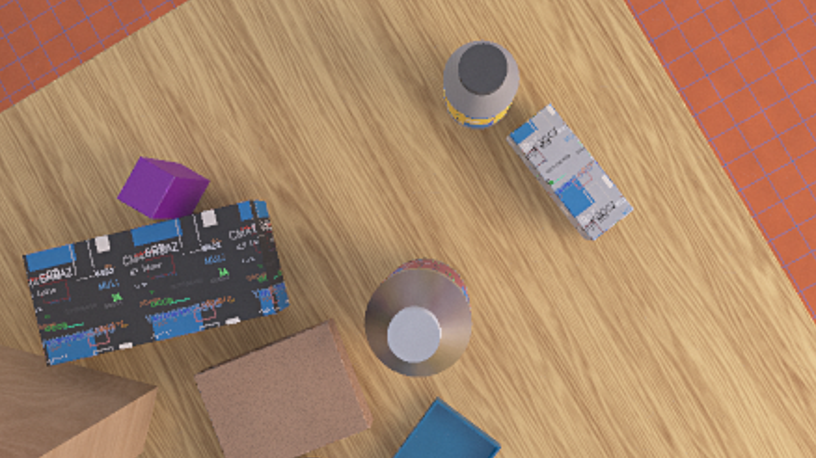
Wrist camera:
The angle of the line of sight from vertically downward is 4°.
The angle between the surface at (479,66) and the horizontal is 0°.
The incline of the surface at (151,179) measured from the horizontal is 1°.
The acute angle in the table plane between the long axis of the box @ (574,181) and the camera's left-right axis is 52°.
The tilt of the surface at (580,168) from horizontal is 0°.
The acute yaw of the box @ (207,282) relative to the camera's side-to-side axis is 13°.
